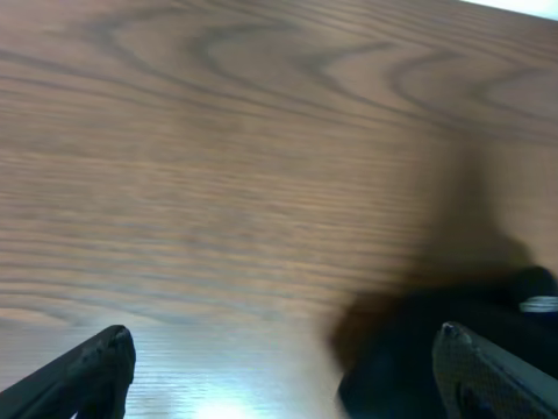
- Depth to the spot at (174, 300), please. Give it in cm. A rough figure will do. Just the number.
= 34
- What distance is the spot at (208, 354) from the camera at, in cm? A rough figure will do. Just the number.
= 34
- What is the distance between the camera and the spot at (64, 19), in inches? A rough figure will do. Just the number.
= 13
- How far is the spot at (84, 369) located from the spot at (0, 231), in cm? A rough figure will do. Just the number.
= 30
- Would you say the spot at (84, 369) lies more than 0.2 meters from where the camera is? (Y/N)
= N
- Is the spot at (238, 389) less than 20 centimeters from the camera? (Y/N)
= N
